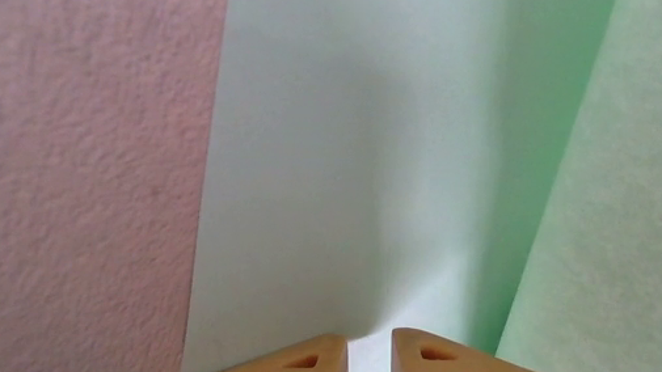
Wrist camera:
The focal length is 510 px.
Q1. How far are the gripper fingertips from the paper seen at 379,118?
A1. 5cm

